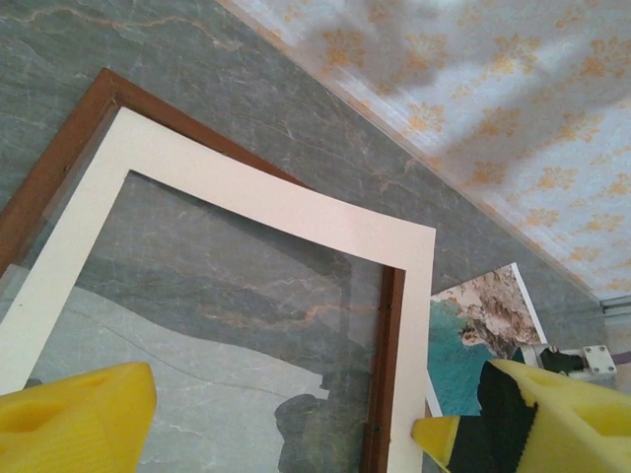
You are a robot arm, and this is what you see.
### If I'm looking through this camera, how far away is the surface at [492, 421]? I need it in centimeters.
Around 9cm.

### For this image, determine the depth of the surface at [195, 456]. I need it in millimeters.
It's 262mm away.

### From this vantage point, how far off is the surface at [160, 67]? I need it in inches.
The surface at [160, 67] sits about 14in away.

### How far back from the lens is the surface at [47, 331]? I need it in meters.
The surface at [47, 331] sits about 0.24m away.

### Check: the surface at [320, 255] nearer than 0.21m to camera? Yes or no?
no

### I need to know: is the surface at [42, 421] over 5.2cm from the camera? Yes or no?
yes

